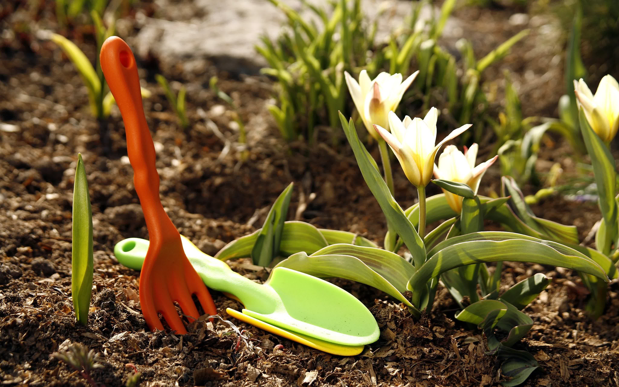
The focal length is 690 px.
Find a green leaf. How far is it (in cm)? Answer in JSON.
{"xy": [499, 254], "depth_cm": 41.5}
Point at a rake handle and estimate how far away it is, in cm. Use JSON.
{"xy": [135, 131], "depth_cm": 42.7}
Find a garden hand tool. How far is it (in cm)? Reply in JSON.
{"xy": [162, 232], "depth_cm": 44.7}
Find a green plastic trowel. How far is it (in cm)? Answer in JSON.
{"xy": [281, 301], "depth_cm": 46.4}
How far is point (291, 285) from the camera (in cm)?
46.8
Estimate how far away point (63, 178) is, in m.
0.65
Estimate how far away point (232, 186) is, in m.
0.68
